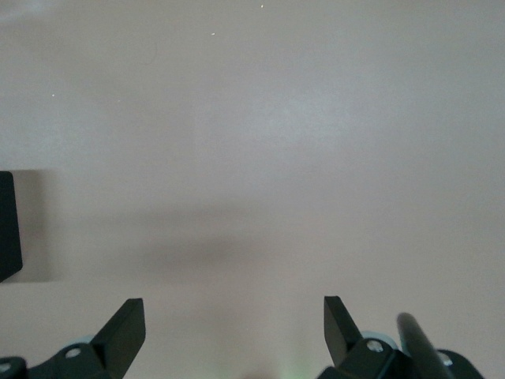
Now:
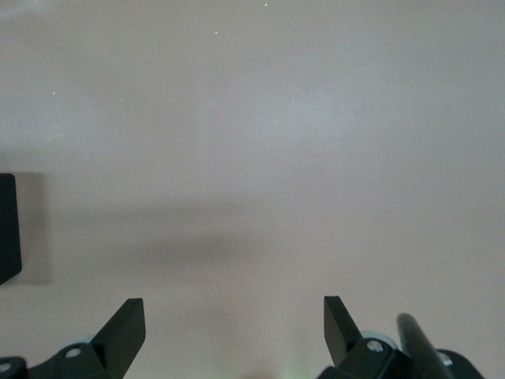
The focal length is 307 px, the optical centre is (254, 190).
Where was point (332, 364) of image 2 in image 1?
on the gripper
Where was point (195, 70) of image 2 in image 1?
[192, 71]
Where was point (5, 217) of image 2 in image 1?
[6, 218]
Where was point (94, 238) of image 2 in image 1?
[93, 239]
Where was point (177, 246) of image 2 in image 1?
[176, 246]
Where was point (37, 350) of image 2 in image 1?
[37, 351]
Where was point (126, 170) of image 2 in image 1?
[125, 171]
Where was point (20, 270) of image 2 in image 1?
[20, 268]
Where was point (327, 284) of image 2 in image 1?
[327, 284]
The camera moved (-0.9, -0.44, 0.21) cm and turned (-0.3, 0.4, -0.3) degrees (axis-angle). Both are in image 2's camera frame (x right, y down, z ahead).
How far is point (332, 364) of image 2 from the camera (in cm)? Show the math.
In image 1: it moves with the camera, so can't triangulate
Depth by eye ≈ 70.0 cm
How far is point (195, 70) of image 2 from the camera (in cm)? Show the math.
In image 1: (192, 71)
Lens distortion: small
Without the rotation = (192, 71) rotated by (0.3, -0.4, 0.3) degrees = (190, 69)
Disparity in x = 190 − 195 = -5 px, too small to triangulate
Depth by eye ≈ 62.2 cm
